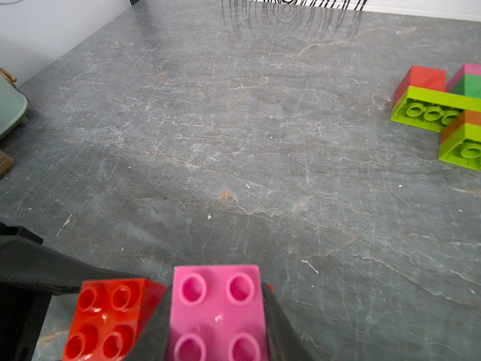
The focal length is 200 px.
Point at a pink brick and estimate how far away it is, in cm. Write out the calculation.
Location: (216, 313)
Endpoints: (170, 312), (264, 312)
Size in the image = 264 - 170 = 94 px
Actual size ≈ 3.1 cm
Depth = focal length · actual size / size in the image = 200 · 3.1 / 94 = 6.6 cm
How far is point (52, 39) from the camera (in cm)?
46.4
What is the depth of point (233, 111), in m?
0.28
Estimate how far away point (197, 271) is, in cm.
7.2
